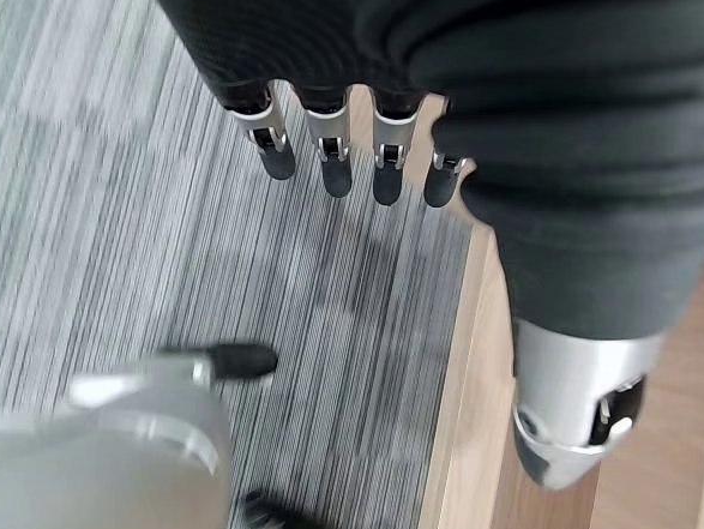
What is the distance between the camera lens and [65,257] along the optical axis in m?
0.556

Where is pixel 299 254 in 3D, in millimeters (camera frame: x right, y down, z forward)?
(-90, -16, 644)

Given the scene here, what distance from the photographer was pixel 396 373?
0.678 m

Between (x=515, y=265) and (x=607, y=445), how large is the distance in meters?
0.045

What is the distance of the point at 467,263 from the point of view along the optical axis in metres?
0.732

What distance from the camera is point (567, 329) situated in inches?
2.43

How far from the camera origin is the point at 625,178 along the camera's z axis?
48 millimetres

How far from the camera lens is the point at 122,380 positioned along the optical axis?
0.229 metres

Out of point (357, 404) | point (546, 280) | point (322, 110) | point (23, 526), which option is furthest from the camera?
point (357, 404)

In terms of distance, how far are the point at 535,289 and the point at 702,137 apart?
0.094 feet

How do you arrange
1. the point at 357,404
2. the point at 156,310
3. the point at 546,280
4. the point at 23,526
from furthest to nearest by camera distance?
the point at 357,404
the point at 156,310
the point at 23,526
the point at 546,280

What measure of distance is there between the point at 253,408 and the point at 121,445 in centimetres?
50.4

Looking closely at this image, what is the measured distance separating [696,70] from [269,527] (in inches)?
28.59

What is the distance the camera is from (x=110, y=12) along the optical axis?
1.956ft

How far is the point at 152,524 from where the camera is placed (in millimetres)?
115

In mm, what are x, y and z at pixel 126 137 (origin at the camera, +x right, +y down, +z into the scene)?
(-339, -190, 588)

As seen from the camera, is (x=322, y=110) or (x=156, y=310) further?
(x=156, y=310)

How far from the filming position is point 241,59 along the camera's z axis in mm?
86

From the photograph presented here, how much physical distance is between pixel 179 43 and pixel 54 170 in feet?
0.883

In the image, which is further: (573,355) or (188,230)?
(188,230)

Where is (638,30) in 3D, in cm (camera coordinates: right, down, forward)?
(3.1, -2.5, 4.1)

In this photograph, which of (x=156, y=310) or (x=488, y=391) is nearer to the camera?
(x=156, y=310)

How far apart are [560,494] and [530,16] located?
85.9 centimetres
